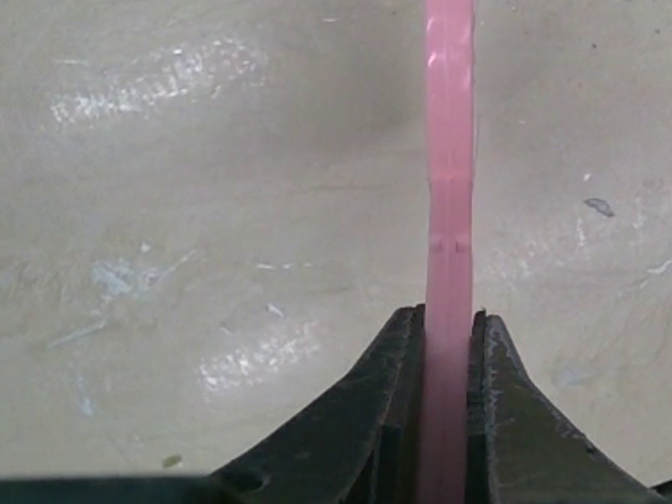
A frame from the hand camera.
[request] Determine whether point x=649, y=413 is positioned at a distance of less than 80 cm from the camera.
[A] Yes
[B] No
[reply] A
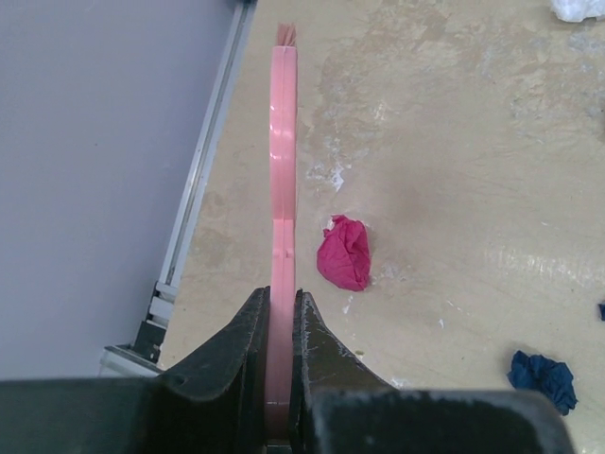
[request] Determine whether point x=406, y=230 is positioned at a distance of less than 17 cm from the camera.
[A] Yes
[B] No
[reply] B
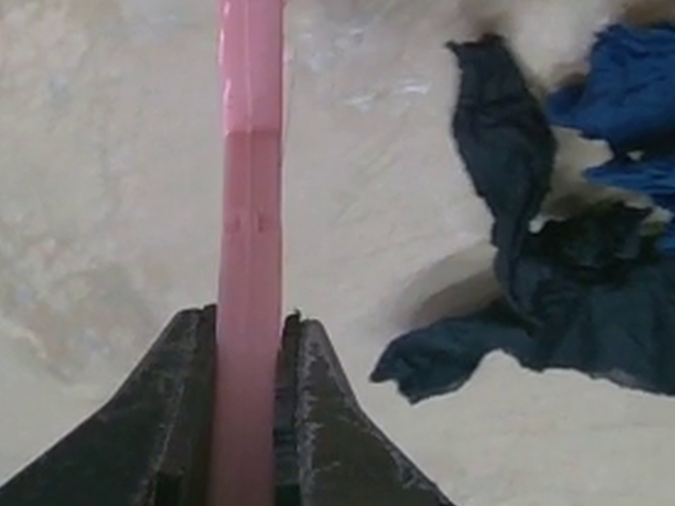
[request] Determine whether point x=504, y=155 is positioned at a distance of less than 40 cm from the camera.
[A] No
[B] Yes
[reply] B
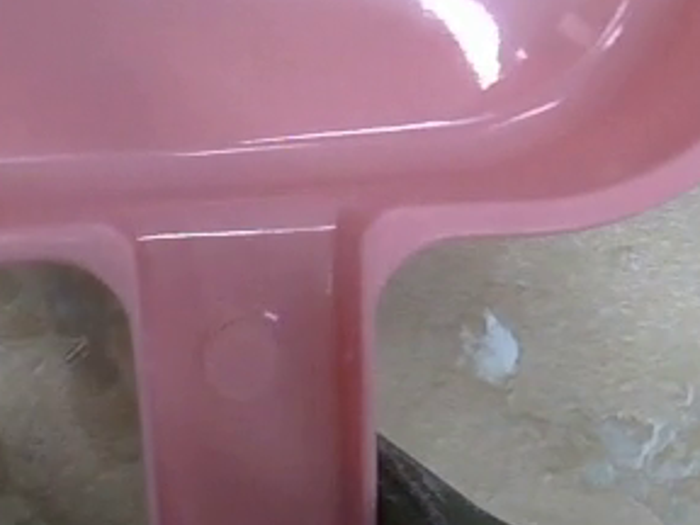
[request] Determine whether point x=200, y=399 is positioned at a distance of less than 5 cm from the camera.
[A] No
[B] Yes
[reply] A
